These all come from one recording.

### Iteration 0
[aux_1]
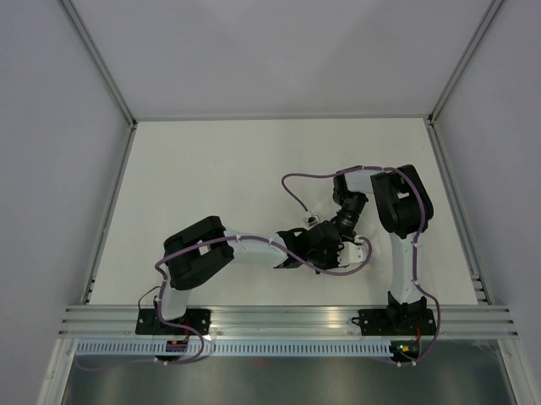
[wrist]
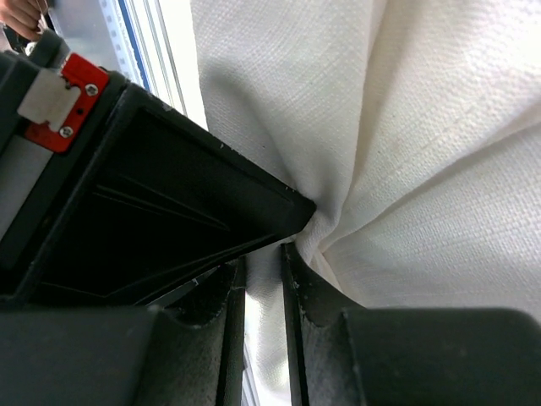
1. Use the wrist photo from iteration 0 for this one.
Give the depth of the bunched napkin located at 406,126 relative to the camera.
0.087 m
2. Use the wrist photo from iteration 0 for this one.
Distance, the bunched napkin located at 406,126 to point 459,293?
0.049 m

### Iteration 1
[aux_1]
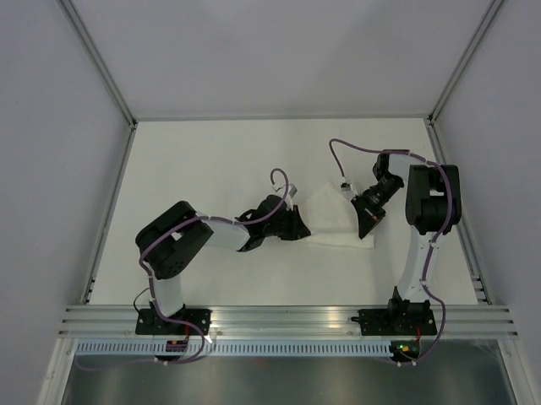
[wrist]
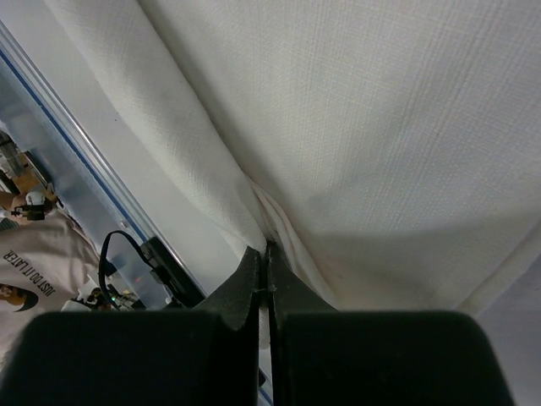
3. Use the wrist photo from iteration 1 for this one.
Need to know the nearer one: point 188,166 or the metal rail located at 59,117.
point 188,166
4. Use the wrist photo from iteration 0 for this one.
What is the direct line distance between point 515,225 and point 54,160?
0.102 m
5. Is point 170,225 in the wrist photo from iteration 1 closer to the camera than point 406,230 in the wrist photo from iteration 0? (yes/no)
no
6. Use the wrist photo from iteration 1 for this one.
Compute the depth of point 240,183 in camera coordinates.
0.137 m
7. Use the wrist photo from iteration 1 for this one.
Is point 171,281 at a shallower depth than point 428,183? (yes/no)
no
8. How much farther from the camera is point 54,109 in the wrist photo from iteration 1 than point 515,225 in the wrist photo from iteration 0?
0.261 m
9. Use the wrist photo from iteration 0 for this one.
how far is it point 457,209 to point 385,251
0.033 m
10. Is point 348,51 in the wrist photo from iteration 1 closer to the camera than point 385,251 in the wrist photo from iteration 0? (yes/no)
yes
